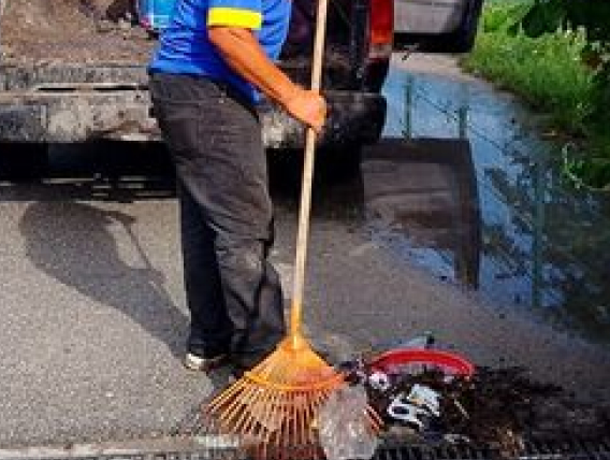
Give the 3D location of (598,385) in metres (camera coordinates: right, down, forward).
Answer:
(1.02, 0.53, 4.18)

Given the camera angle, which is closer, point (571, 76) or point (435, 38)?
point (435, 38)

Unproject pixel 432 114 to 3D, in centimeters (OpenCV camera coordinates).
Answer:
(93, -84, 868)

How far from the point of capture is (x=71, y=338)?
177 inches

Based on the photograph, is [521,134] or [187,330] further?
[521,134]

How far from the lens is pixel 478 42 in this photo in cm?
1034

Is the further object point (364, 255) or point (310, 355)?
point (364, 255)

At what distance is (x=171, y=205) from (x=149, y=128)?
0.67 meters

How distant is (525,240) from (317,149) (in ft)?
3.82

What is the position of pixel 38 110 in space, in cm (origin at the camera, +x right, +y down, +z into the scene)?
(-128, -57, 566)

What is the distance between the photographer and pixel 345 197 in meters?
6.43

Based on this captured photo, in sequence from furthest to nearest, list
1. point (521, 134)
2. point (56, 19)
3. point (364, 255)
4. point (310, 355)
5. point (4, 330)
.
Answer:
point (521, 134), point (56, 19), point (364, 255), point (4, 330), point (310, 355)

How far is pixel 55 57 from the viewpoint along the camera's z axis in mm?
6345

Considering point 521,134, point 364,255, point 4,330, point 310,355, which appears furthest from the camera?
point 521,134

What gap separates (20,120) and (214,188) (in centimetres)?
200

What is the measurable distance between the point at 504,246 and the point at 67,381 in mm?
2409

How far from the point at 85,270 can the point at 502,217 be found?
7.23 feet

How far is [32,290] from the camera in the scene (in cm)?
501

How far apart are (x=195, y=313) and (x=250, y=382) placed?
61 centimetres

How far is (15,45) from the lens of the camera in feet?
20.7

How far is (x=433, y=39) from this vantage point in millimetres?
7088

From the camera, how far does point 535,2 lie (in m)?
3.59

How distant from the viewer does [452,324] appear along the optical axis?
15.4 ft
